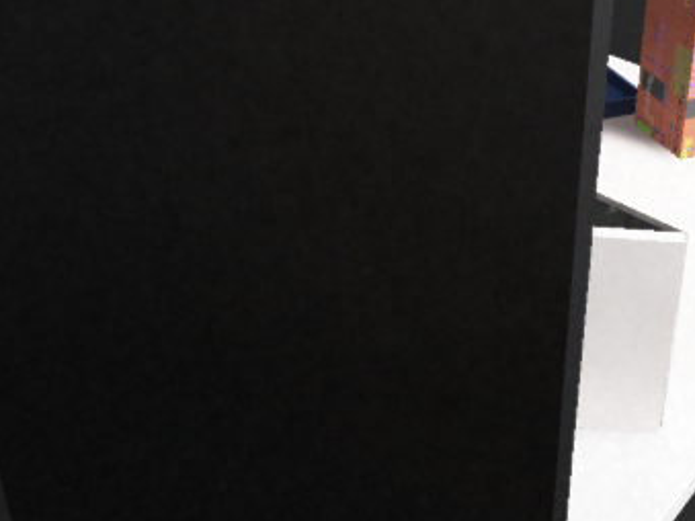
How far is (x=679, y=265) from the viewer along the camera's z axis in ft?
2.931

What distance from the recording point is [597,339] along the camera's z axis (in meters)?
0.950

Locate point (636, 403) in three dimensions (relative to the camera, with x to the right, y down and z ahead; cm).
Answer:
(26.5, 13.2, 98.0)

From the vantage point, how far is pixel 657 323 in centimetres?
92.9

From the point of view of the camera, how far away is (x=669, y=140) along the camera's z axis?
101.1 centimetres

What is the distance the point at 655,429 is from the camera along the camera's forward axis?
0.992 metres

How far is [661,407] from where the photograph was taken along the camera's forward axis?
0.977 m

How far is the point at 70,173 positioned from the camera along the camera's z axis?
870mm

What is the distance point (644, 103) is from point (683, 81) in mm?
77

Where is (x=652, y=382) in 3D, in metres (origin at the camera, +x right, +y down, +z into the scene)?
(0.276, 0.111, 0.964)

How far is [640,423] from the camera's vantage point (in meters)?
0.992
